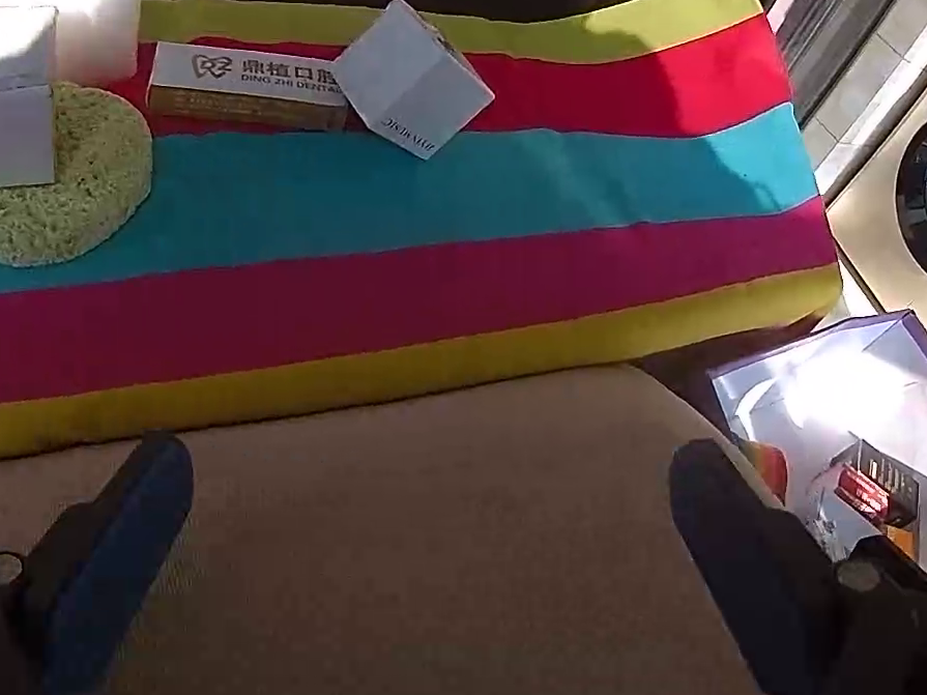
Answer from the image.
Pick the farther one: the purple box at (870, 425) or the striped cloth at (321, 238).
the purple box
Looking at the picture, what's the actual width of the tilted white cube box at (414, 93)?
around 52 mm
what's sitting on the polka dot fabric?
the fabric is striped, not polka dot; there are boxes and a round spongy thing on it
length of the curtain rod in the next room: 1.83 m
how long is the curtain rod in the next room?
the curtain rod in the next room is 1.83 m long.
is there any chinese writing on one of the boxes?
yes, on the long one
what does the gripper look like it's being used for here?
it seems to be getting ready to pick up or sort small items like boxes, though nothing is held yet.
